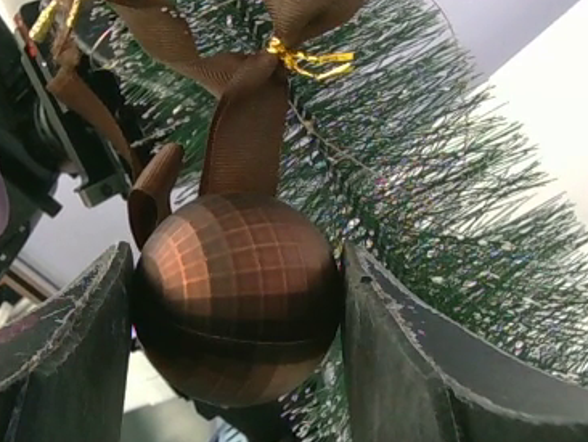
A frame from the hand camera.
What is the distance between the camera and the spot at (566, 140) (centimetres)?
49.5 centimetres, roughly.
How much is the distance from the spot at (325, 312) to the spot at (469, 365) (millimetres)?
roughly 50 millimetres
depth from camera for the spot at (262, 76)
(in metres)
Looks like 0.148 metres.
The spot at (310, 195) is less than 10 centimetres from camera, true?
No.
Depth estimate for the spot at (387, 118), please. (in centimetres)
The depth is 20.6 centimetres.
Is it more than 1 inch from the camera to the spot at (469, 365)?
Yes.
